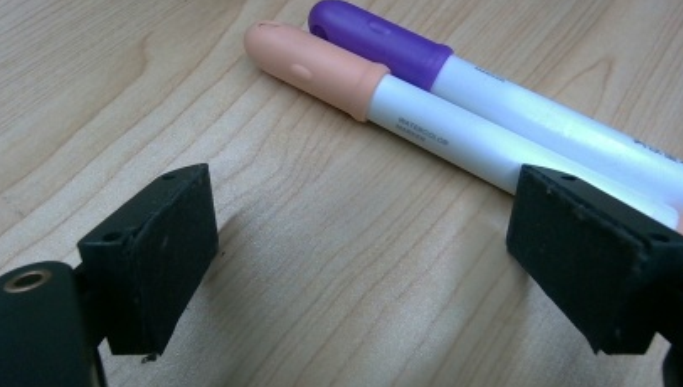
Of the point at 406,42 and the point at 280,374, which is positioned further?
the point at 406,42

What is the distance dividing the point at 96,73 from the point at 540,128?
0.467 feet

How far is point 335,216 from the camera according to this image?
0.340 feet

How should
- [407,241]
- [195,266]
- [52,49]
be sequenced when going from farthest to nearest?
[52,49] > [407,241] > [195,266]

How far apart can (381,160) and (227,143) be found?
0.047 metres

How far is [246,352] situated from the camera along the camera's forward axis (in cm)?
8.8

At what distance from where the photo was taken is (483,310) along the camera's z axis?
94mm

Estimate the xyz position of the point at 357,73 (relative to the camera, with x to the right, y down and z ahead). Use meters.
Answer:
(0.005, -0.034, 0.105)

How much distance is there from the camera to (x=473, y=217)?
10.4 centimetres

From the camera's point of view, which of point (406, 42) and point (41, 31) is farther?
point (41, 31)

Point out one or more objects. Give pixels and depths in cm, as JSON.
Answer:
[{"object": "purple pen", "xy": [384, 39], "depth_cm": 11.1}, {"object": "peach pen", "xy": [317, 64], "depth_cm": 10.8}]

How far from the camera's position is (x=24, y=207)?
103 millimetres

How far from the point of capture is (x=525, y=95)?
103 mm

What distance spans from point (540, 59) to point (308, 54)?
0.083 meters

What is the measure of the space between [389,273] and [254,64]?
84 millimetres

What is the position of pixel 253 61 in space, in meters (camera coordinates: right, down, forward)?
(-0.031, -0.046, 0.127)

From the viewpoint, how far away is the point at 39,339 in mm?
39

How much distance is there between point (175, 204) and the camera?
6.7 centimetres
